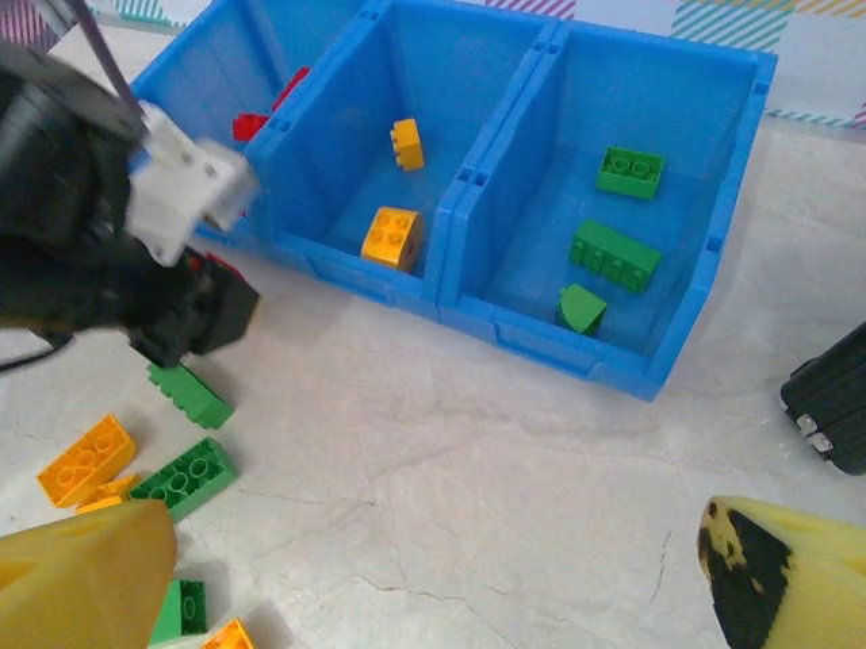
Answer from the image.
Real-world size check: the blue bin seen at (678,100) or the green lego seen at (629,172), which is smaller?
green lego

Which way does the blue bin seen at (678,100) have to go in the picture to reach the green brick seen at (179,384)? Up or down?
down

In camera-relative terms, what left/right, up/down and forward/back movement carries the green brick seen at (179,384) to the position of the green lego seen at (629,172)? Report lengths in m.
right by 0.35, then up by 0.17, then forward by 0.06

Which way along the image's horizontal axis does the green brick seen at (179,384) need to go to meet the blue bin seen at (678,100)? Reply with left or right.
right

